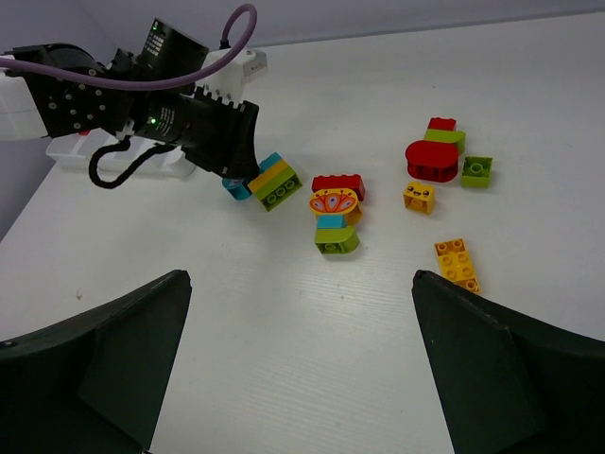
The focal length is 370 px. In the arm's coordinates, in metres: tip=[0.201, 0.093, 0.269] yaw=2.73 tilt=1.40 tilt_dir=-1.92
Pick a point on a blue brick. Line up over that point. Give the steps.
Blue brick: at (335, 221)
Spot straight below the gripper: (390, 378)
Offset right in the image ≈ -0.041 m
Offset up in the image ≈ 0.174 m
Image right, in the arm's axes = (cos(yaw), sin(yaw)) = (cos(2.73), sin(2.73)) = (-0.916, 0.400)
Image up, in the arm's axes = (-sin(yaw), cos(yaw)) = (-0.400, -0.916)
Move = offset right · image right + offset up · image up = -0.041 · (-0.916, 0.400) + 0.174 · (-0.400, -0.916) = (-0.032, -0.176) m
New position = tip + move = (0.201, 0.093) + (-0.032, -0.176) = (0.169, -0.083) m
Distance to move = √((-0.032)² + (-0.176)²) = 0.179 m
Lined up before the move (within 0.02 m)? 0.179 ≥ 0.02, so no
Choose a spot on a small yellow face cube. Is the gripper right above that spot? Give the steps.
Small yellow face cube: at (419, 196)
Spot straight below the gripper: (390, 378)
Offset right in the image ≈ 0.059 m
Offset up in the image ≈ 0.190 m
Image right, in the arm's axes = (cos(yaw), sin(yaw)) = (cos(2.73), sin(2.73)) = (-0.916, 0.400)
Image up, in the arm's axes = (-sin(yaw), cos(yaw)) = (-0.400, -0.916)
Move = offset right · image right + offset up · image up = 0.059 · (-0.916, 0.400) + 0.190 · (-0.400, -0.916) = (-0.130, -0.150) m
New position = tip + move = (0.201, 0.093) + (-0.130, -0.150) = (0.071, -0.057) m
Distance to move = √((-0.130)² + (-0.150)²) = 0.198 m
Lined up (within 0.02 m)? 0.198 ≥ 0.02, so no
